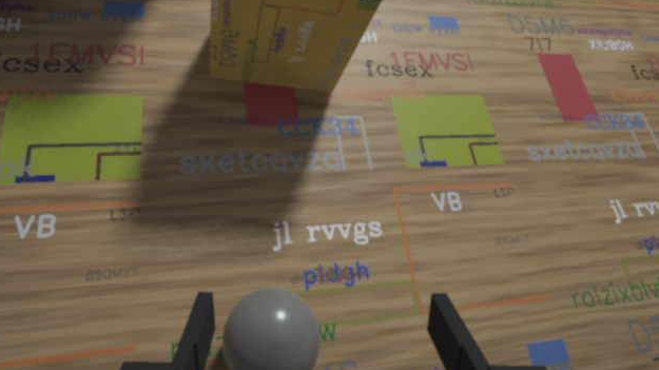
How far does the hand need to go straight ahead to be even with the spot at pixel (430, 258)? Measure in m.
0.067 m.

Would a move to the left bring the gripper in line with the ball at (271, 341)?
Yes.

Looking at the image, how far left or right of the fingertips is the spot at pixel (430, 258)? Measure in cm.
Right 6.3 cm.

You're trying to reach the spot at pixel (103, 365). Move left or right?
Left.

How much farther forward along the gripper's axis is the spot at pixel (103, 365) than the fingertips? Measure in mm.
11 mm.

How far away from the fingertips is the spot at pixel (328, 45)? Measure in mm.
125 mm.

